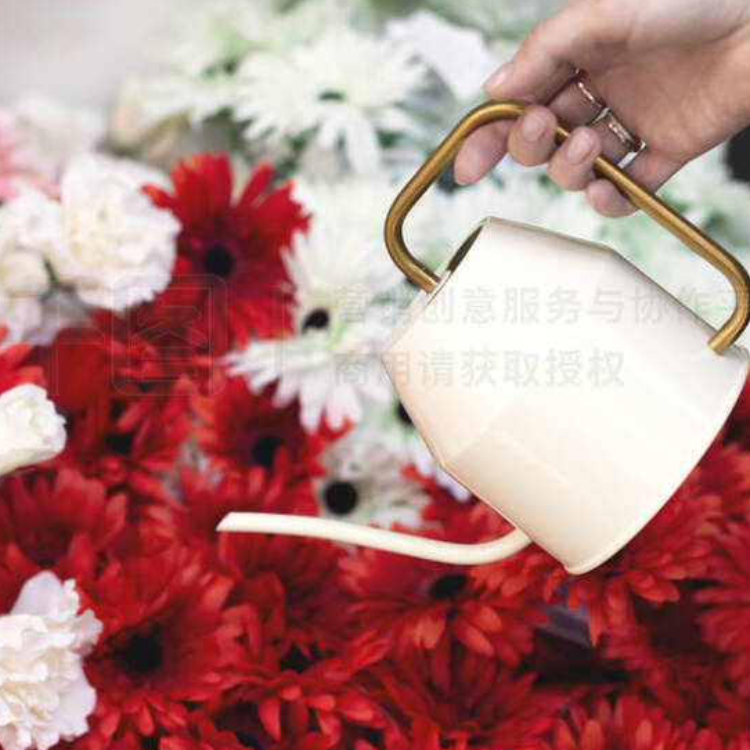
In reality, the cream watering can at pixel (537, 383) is 5.4in wide.
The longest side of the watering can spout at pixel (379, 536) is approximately 4.4in.
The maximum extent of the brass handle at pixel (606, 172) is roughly 5.0in.
